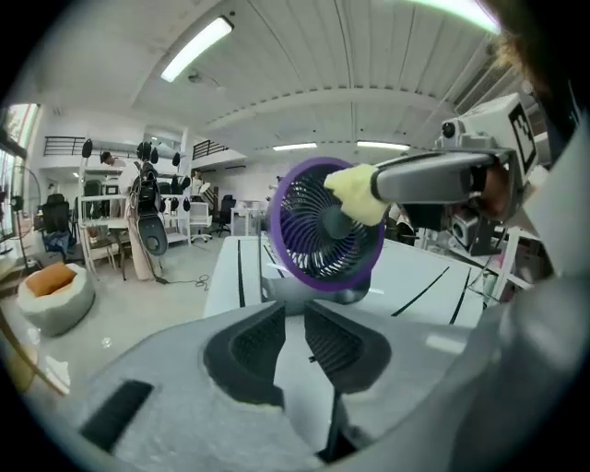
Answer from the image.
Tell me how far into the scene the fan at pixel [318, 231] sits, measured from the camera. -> Approximately 17 cm.
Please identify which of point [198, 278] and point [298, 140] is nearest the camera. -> Point [198, 278] is closer.
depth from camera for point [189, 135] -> Maybe 241 cm.
